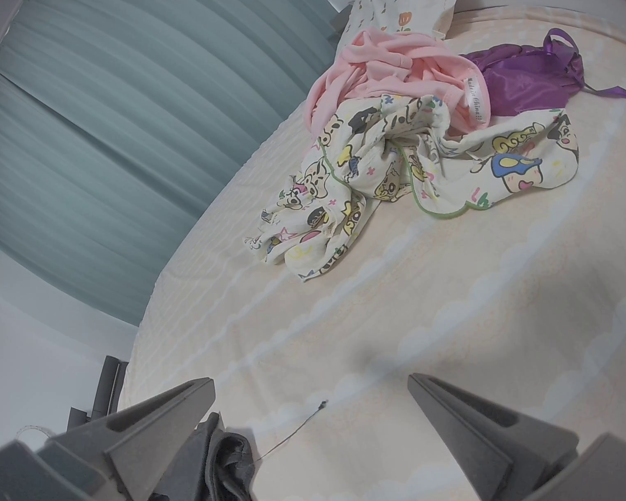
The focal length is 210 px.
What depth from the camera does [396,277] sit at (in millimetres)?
162

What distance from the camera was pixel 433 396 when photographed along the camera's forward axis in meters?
0.064

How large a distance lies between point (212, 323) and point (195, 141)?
132.1cm

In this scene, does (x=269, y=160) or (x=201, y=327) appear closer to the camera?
(x=201, y=327)

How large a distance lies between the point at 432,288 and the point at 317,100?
0.923 feet

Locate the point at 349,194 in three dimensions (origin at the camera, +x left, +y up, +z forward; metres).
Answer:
(-0.035, 0.053, 0.200)

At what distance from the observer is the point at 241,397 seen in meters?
0.194

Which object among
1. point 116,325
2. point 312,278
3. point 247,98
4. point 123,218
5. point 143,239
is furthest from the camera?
point 116,325

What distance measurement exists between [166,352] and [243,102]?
136.1cm

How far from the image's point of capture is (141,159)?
1123mm

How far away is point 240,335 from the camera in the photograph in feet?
0.843

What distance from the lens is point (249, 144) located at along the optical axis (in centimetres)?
129.6

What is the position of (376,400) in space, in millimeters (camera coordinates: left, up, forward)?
(-43, -98, 118)

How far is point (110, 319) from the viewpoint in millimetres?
1696

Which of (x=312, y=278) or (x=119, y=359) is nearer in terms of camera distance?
(x=312, y=278)

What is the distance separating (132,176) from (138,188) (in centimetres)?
9.8

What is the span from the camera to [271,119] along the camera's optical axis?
4.071ft

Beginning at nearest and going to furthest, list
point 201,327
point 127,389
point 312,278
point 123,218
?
point 312,278 < point 201,327 < point 127,389 < point 123,218

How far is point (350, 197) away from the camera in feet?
0.661

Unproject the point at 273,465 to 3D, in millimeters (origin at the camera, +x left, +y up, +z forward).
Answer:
(32, -180, 125)

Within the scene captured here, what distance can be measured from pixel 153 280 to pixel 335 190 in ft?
7.076

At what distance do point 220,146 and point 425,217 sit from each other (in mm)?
1434

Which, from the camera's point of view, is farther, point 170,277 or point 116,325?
point 116,325
